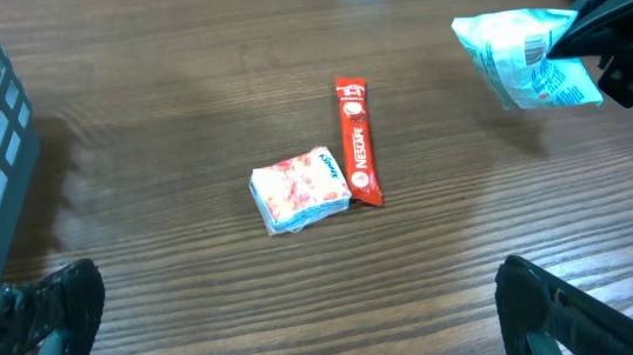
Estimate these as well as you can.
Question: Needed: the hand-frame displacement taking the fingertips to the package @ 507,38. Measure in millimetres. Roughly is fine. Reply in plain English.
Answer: 157 mm to the right, 18 mm up and 224 mm forward to get there.

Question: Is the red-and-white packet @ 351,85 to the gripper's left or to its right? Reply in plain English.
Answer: Right for the red-and-white packet.

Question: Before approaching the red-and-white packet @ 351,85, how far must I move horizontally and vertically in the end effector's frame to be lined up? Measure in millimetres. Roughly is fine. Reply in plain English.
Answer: The sideways and vertical offset from the gripper's axis to the red-and-white packet @ 351,85 is 53 mm to the right and 50 mm down.

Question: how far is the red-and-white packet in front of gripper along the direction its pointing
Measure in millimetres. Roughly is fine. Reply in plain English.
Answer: The red-and-white packet is 322 mm ahead.

